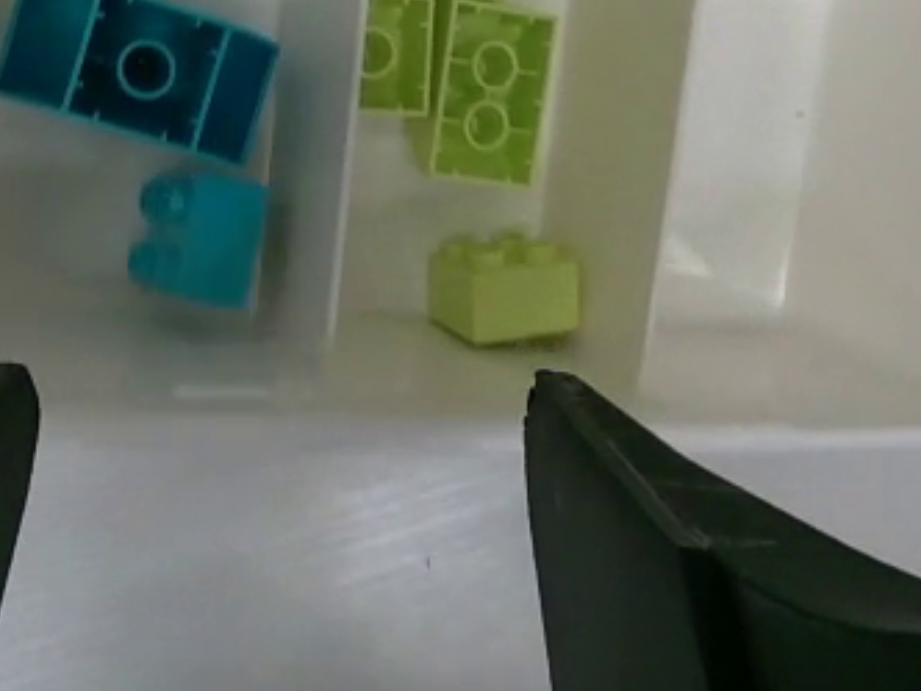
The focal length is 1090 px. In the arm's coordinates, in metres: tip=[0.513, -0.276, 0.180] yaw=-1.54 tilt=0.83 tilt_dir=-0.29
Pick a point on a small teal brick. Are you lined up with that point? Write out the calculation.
Small teal brick: pixel (198, 251)
Spot straight below the gripper: (101, 279)
Error right in the image: about 0.019 m
Error up in the image: about 0.010 m
Image right, in the arm's axes = (cos(yaw), sin(yaw)) = (cos(-1.54), sin(-1.54)) = (0.031, -1.000)
Image up, in the arm's axes = (-sin(yaw), cos(yaw)) = (1.000, 0.031)
Move = error right * image right + error up * image up = 0.019 * (0.031, -1.000) + 0.010 * (1.000, 0.031) = (0.011, -0.019) m
Goal = tip + move = (0.513, -0.276) + (0.011, -0.019) = (0.524, -0.295) m
Length of the move = sqrt(0.011^2 + (-0.019)^2) = 0.022 m
Lined up (within 0.02 m)? 0.022 >= 0.02, so no
